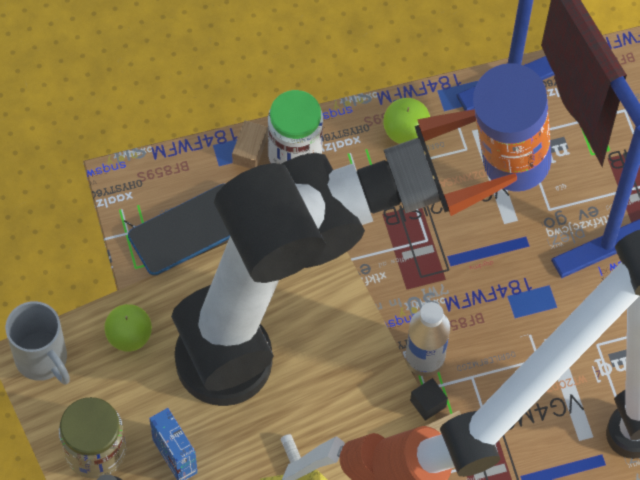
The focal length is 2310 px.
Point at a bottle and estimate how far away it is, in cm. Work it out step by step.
Pixel: (427, 340)
Edge pixels: (408, 336), (447, 342)
Size in pixels = √((447 - 408)² + (342 - 336)²) = 39 px
Physical size ≈ 5.1 cm
Distance = focal length × physical size / size in pixels = 2310 × 5.1 / 39 = 302.1 cm
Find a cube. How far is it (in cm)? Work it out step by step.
Pixel: (428, 399)
Edge pixels: (420, 386), (437, 412)
Size in pixels = √((437 - 420)² + (412 - 386)²) = 31 px
Physical size ≈ 4.2 cm
Distance = focal length × physical size / size in pixels = 2310 × 4.2 / 31 = 313.0 cm
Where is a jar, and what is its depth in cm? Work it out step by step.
Pixel: (294, 126)
Edge pixels: (268, 127), (322, 127)
Size in pixels = 322 - 268 = 54 px
Physical size ≈ 7.4 cm
Distance = focal length × physical size / size in pixels = 2310 × 7.4 / 54 = 316.6 cm
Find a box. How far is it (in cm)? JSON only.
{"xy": [173, 445], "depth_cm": 298.8}
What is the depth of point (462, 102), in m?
3.291
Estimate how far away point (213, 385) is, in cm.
303.2
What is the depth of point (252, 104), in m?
4.224
